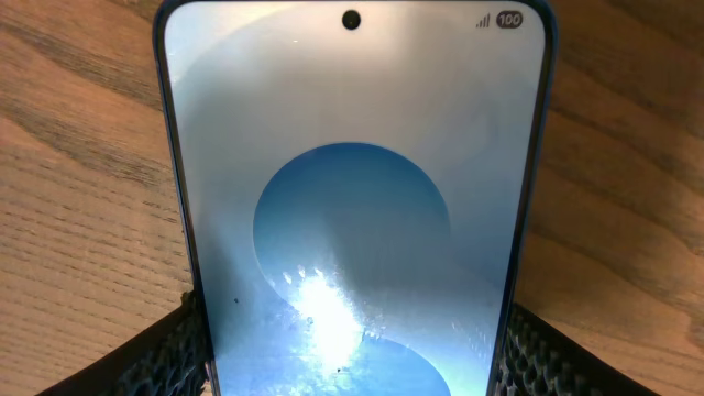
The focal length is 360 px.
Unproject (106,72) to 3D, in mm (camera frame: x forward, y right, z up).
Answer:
(75, -53, 27)

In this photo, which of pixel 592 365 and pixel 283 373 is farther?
pixel 283 373

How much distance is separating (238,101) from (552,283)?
86 millimetres

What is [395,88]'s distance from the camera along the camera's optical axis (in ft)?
0.22

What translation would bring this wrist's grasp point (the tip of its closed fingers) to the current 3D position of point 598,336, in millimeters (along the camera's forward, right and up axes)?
(0, 67, -4)

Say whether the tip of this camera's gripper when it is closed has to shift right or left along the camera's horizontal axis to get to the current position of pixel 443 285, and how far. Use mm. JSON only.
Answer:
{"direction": "right", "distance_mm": 21}

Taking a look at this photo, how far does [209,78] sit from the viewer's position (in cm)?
6.7

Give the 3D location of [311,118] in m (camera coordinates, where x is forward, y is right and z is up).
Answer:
(0.068, -0.008, 0.015)

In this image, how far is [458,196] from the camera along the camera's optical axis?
0.07 meters

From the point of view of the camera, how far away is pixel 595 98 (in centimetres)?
7.5

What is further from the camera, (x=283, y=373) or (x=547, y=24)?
(x=283, y=373)

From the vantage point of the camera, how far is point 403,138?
2.71 inches

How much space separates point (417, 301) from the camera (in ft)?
0.27

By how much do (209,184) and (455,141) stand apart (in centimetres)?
5.0

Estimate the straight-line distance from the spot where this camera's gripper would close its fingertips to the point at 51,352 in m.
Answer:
0.09

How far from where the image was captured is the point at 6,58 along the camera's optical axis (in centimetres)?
7.4

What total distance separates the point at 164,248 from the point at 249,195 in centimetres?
3.2

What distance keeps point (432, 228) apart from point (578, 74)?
0.144ft

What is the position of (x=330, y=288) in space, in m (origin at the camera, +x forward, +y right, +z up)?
(0.080, -0.006, -0.020)

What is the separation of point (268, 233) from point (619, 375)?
7.0cm

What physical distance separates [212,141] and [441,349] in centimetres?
7.0

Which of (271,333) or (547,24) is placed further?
(271,333)

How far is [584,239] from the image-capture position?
8.6 centimetres

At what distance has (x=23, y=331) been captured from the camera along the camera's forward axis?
0.322 feet
